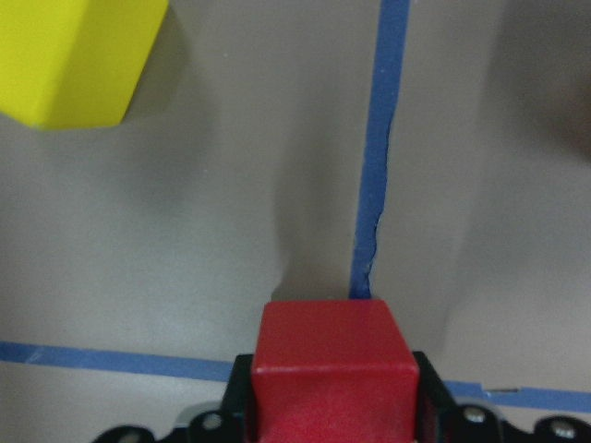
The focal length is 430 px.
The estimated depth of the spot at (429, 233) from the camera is 16.5 cm.
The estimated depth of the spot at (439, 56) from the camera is 15.1 cm.
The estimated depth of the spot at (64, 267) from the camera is 17.7 cm.
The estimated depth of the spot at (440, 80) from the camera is 15.2 cm.
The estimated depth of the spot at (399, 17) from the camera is 14.8 cm.
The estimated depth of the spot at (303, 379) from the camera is 12.6 cm.
